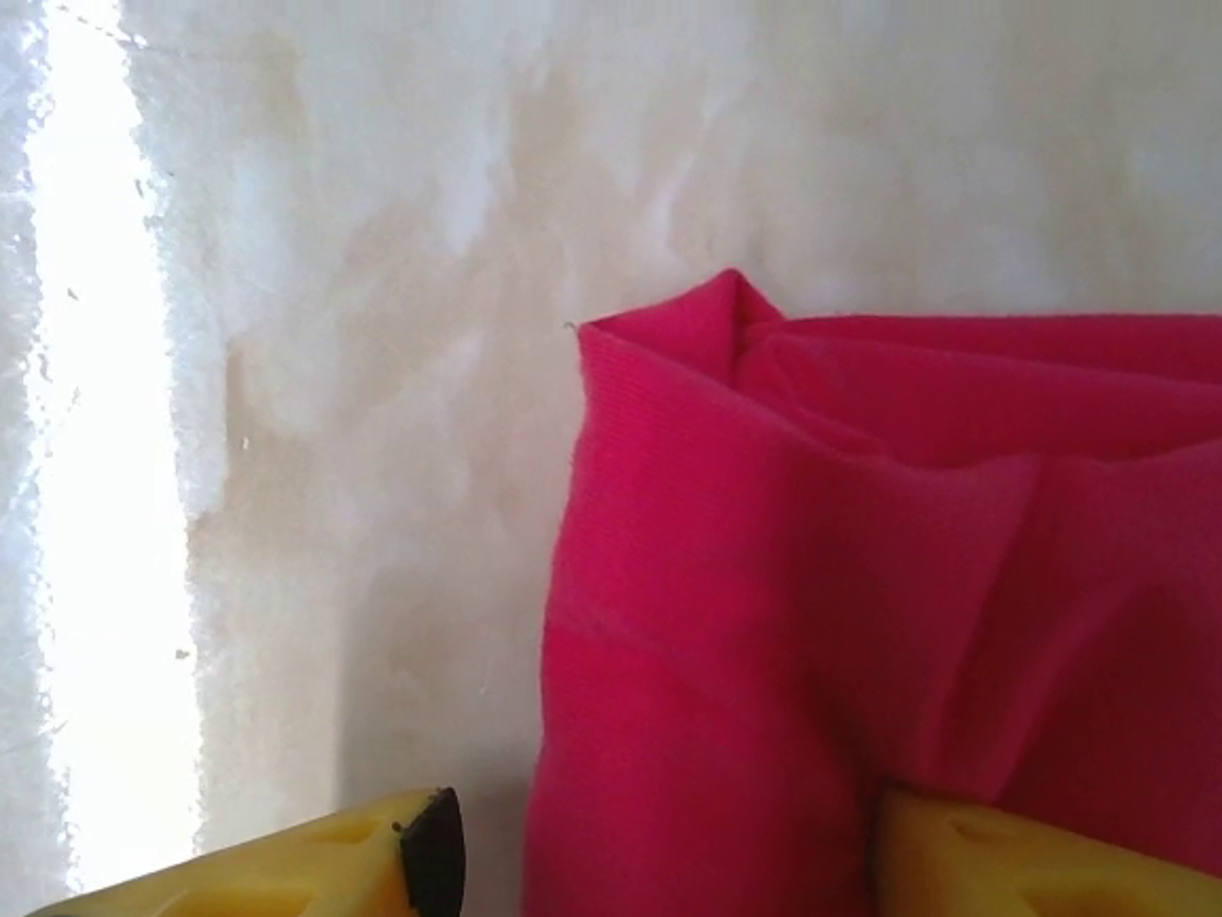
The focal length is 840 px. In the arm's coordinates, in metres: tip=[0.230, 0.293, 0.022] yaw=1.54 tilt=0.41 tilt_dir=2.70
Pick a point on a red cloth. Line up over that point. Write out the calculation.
Red cloth: pixel (1013, 562)
Going straight down, the gripper lands at: (669, 832)
Error right in the picture ≈ 0.041 m
Error up in the picture ≈ 0.029 m
Picture right, in the arm's axes = (cos(yaw), sin(yaw)) = (cos(1.54), sin(1.54)) = (0.031, 1.000)
Picture up, in the arm's axes = (-sin(yaw), cos(yaw)) = (-1.000, 0.031)
Move = error right * picture right + error up * picture up = 0.041 * (0.031, 1.000) + 0.029 * (-1.000, 0.031) = (-0.028, 0.042) m
Goal = tip + move = (0.230, 0.293) + (-0.028, 0.042) = (0.202, 0.335) m
Length of the move = sqrt((-0.028)^2 + 0.042^2) = 0.050 m
Lined up already (within 0.02 m)? 0.050 >= 0.02, so no
